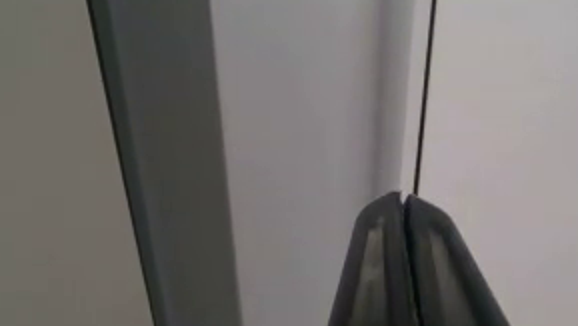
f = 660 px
[request] Give me the depth of the surface at (497, 95). Tell me briefly.
[reply] Around 39.7 centimeters.
[request] How far away does the surface at (425, 185) sit from the point where this was shot? Tell me briefly.
[reply] About 42.5 centimeters.
[request] Range to the surface at (139, 203)? Tell me briefly.
[reply] 45.3 centimeters from the camera.
